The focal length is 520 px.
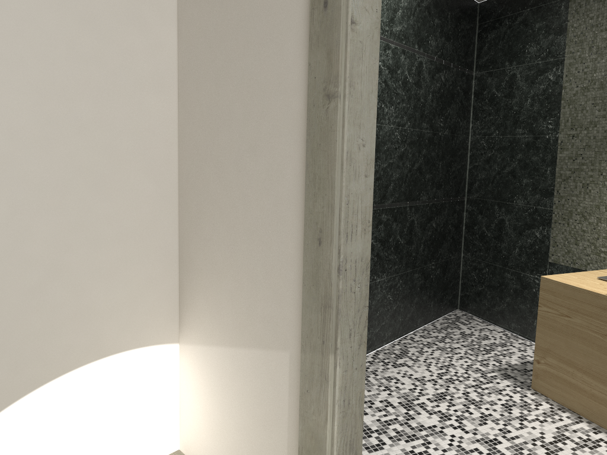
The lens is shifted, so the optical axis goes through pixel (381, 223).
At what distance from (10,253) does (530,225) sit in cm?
339

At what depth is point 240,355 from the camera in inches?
79.1

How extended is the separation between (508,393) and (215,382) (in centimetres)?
185

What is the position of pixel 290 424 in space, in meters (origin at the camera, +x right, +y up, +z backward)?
(-0.32, -0.70, -1.80)

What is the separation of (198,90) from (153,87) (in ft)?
0.65

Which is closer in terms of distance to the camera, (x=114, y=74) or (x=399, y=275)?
(x=114, y=74)

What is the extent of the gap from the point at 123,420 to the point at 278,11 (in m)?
1.77

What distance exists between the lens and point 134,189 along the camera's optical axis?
83.4 inches

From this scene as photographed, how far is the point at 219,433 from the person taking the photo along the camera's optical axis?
2.17 meters

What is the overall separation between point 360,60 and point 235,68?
62 centimetres

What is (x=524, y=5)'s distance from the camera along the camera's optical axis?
13.5 feet

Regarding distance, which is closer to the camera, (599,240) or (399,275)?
(599,240)

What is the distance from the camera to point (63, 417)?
6.50 feet

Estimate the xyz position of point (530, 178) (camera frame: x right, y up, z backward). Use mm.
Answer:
(1186, 361, -4102)

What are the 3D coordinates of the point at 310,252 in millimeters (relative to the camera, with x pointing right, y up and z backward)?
(-225, -92, -1641)

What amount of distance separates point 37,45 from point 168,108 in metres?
0.53

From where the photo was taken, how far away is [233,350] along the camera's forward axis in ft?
6.70

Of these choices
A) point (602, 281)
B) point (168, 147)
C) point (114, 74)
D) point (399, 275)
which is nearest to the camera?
point (114, 74)

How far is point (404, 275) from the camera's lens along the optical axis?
13.2 feet

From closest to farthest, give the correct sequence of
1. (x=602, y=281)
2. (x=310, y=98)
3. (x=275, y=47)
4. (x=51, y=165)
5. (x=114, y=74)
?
(x=310, y=98) < (x=275, y=47) < (x=51, y=165) < (x=114, y=74) < (x=602, y=281)

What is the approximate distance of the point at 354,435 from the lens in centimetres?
173

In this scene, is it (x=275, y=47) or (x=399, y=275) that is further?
(x=399, y=275)

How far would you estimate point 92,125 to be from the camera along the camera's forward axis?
1953 mm
